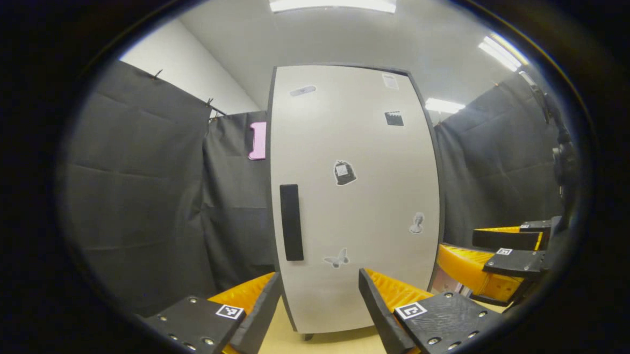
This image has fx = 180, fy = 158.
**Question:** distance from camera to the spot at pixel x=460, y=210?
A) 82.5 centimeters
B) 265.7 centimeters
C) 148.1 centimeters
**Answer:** A) 82.5 centimeters

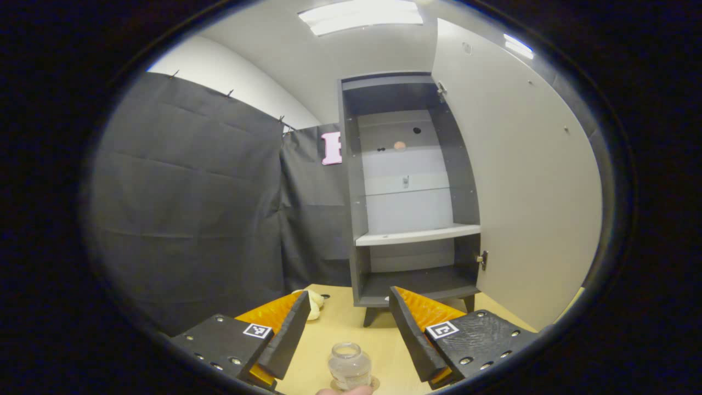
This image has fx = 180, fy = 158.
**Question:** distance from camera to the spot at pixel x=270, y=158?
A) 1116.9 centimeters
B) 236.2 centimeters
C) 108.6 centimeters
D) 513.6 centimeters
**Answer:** C) 108.6 centimeters

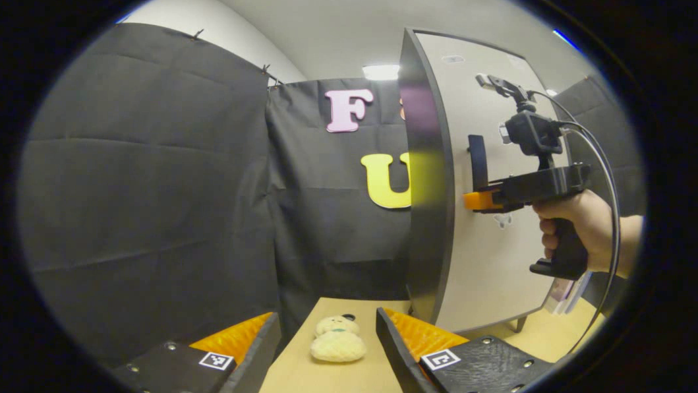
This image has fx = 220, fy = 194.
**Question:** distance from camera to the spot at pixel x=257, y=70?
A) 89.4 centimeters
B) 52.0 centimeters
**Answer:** A) 89.4 centimeters

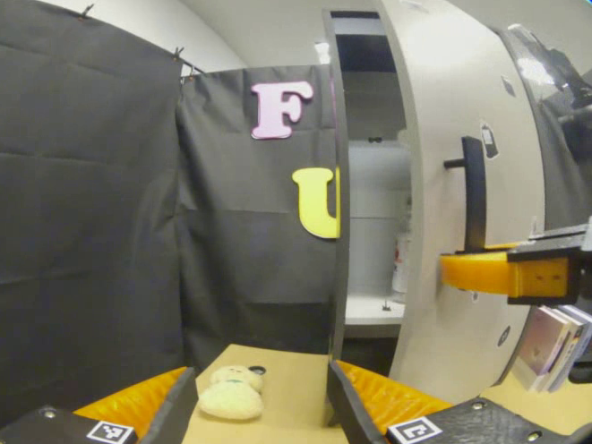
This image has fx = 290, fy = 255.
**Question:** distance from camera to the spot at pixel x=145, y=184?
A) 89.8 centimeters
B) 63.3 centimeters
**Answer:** A) 89.8 centimeters

